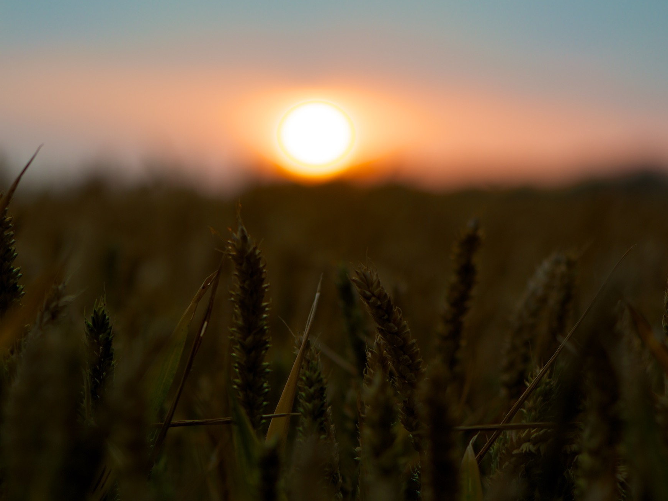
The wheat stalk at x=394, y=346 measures 1.3 cm across.
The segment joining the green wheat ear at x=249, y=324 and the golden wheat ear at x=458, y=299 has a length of 16.8 cm.
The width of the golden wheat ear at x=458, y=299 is 1.4 cm.
